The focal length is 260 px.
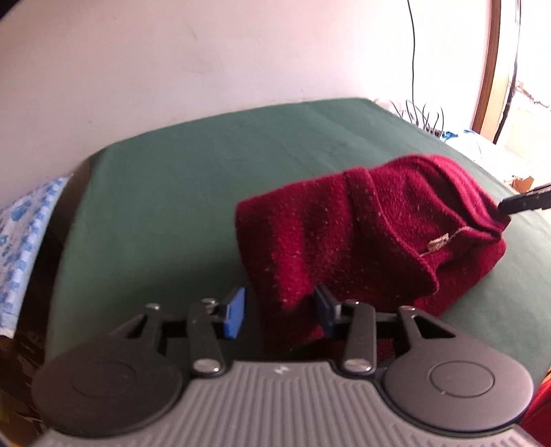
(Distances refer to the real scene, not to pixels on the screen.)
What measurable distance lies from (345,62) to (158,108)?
0.537 meters

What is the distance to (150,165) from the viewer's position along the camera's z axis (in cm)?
40.8

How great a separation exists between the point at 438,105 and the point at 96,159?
1.269m

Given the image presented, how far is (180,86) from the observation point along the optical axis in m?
0.487

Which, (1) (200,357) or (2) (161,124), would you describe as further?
(2) (161,124)

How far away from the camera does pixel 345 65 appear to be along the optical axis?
2.092 ft

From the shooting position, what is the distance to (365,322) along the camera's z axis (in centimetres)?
8.5

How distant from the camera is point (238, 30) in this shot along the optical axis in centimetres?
45.6

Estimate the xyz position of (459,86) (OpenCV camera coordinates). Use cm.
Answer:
(85.0, -69.3, 87.8)

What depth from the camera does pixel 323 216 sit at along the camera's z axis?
16.9 cm

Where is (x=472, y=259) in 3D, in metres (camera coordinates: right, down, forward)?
(0.178, 0.029, 0.194)

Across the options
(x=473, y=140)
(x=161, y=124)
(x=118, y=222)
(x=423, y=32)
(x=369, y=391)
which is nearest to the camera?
(x=369, y=391)

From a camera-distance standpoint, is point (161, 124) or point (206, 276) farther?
point (161, 124)

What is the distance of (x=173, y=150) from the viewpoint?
452 mm

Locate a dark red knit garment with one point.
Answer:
(372,234)

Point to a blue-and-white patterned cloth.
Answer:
[24,234]

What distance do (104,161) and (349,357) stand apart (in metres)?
0.577

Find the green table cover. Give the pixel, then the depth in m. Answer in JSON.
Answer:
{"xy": [206, 165], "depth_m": 0.402}

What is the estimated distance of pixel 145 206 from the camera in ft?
1.054

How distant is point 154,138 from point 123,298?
1.395 ft
